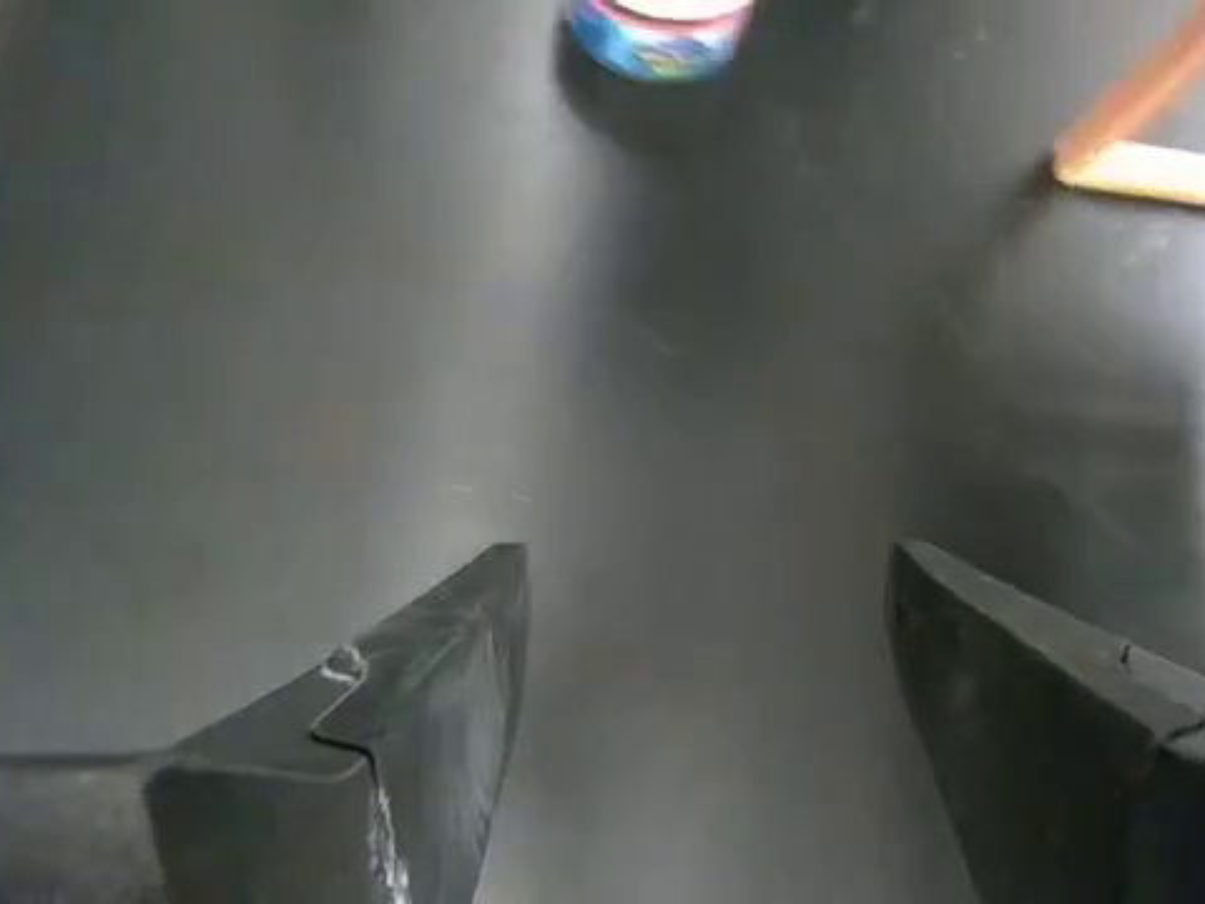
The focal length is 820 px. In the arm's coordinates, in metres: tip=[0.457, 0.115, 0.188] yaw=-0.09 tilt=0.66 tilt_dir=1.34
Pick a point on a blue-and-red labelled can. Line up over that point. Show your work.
Blue-and-red labelled can: pixel (661, 38)
Spot straight below the gripper: (621, 651)
Error right in the picture: about 0.011 m
Error up in the picture: about 0.235 m
Picture right, in the arm's axes = (cos(yaw), sin(yaw)) = (cos(-0.09), sin(-0.09)) = (0.996, -0.090)
Picture up, in the arm's axes = (-sin(yaw), cos(yaw)) = (0.090, 0.996)
Move = error right * picture right + error up * picture up = 0.011 * (0.996, -0.090) + 0.235 * (0.090, 0.996) = (0.032, 0.233) m
Target = tip + move = (0.457, 0.115) + (0.032, 0.233) = (0.489, 0.348) m
Distance to move = sqrt(0.032^2 + 0.233^2) = 0.235 m
Lined up to begin with (within 0.02 m)? 0.235 >= 0.02, so no
